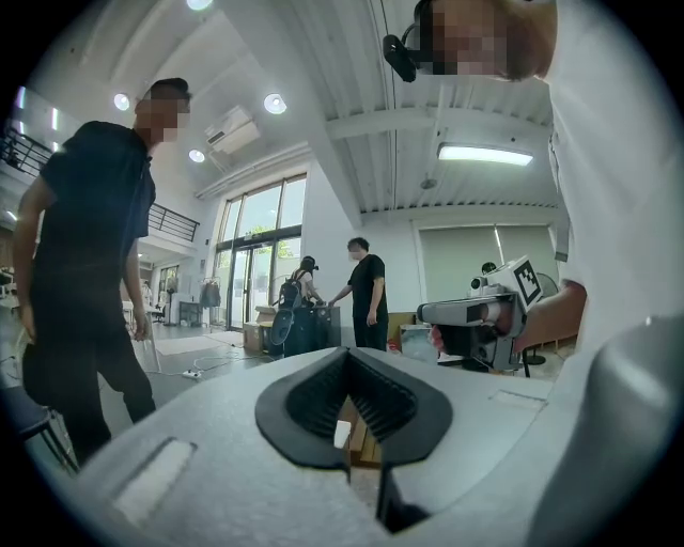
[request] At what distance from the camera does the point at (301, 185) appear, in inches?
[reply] approx. 160.7in
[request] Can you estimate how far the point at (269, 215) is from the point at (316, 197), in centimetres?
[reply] approx. 157.8cm
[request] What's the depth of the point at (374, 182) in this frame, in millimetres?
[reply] approx. 2178mm
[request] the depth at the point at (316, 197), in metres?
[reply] approx. 3.537m
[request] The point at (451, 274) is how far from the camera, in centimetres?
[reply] approx. 260.1cm
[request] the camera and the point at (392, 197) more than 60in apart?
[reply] yes
